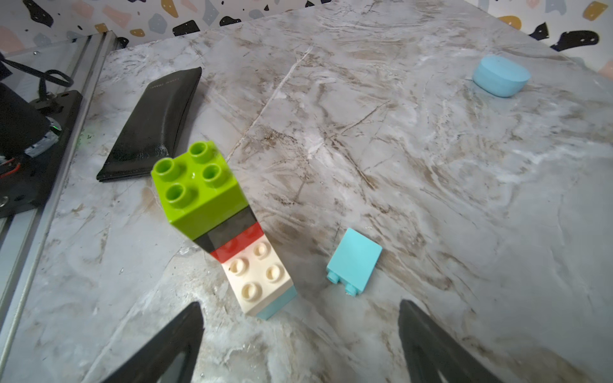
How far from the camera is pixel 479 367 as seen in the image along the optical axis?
6.1 cm

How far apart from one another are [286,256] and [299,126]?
155mm

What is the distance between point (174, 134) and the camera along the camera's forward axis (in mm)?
256

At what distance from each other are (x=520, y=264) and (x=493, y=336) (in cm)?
6.5

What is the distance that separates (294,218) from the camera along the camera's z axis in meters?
0.21

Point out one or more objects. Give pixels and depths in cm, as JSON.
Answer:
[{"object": "loose light-blue brick", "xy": [354, 262], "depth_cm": 17.2}]

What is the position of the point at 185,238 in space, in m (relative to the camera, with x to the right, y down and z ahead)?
(-0.112, 0.043, 0.206)

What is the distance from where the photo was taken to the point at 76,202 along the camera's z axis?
0.772 feet

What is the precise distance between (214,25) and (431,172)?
553 millimetres

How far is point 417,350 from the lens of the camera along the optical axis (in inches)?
3.24

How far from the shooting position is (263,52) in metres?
0.37

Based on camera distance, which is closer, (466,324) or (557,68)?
(466,324)

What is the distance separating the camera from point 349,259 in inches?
6.84

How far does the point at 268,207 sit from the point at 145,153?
0.515 feet

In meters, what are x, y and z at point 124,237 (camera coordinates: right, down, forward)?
(-0.174, 0.043, 0.211)

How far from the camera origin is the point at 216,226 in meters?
0.11

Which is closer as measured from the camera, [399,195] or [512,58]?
[399,195]

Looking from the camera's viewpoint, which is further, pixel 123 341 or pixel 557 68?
pixel 557 68
